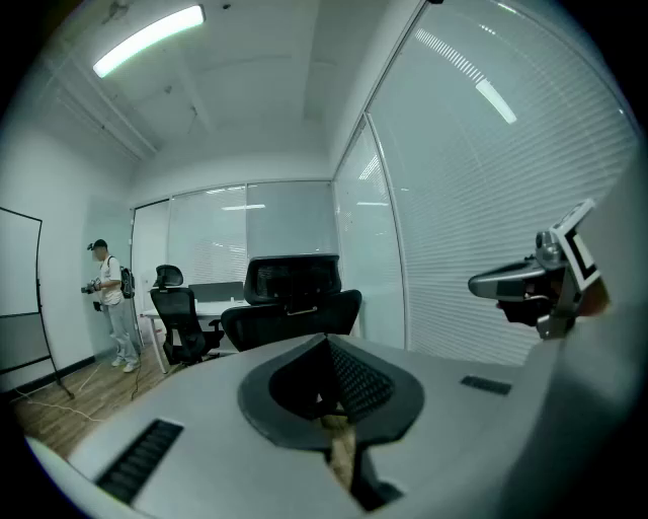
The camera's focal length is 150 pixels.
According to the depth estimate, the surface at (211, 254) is one hundred seventy-nine centimetres from the camera.
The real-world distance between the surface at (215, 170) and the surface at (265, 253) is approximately one hundred fifty-nine centimetres.
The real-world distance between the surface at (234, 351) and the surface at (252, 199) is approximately two hundred seventeen centimetres.
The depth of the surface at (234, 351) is one hundred seventy-nine centimetres.
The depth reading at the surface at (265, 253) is one hundred ninety-four centimetres.
